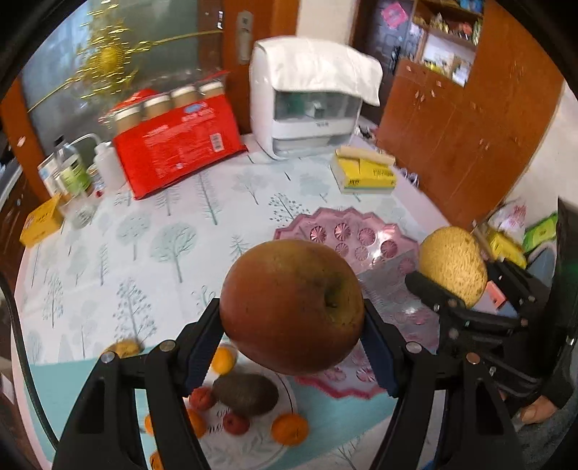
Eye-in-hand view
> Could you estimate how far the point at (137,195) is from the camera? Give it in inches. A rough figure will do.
16 inches
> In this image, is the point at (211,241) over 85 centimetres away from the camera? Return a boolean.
false
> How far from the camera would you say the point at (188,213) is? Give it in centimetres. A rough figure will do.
40 centimetres
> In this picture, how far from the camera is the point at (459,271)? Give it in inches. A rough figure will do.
5 inches
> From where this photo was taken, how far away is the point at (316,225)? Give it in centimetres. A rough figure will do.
34 centimetres
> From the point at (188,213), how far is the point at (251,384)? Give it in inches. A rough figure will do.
13 inches
